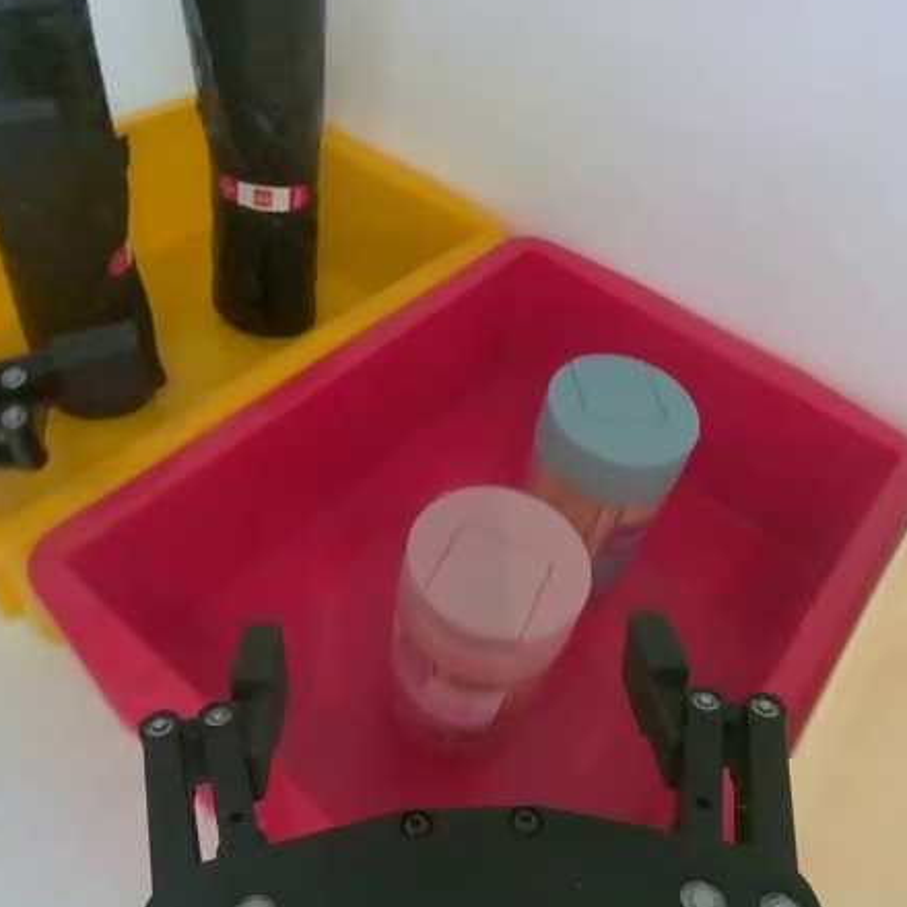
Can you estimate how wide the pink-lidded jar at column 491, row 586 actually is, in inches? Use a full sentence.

The width of the pink-lidded jar at column 491, row 586 is 1.7 inches.

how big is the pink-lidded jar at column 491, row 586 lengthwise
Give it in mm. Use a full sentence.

At full length, the pink-lidded jar at column 491, row 586 measures close to 70 millimetres.

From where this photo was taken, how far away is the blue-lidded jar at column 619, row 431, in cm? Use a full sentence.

Relative to the camera, the blue-lidded jar at column 619, row 431 sits at a depth of 24.6 centimetres.

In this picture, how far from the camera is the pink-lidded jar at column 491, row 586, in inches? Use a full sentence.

The distance from the camera to the pink-lidded jar at column 491, row 586 is 8.0 inches.

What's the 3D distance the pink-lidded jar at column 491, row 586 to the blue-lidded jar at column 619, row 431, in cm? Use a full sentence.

Measured in 3D, the distance from the pink-lidded jar at column 491, row 586 to the blue-lidded jar at column 619, row 431 is 7.2 centimetres.

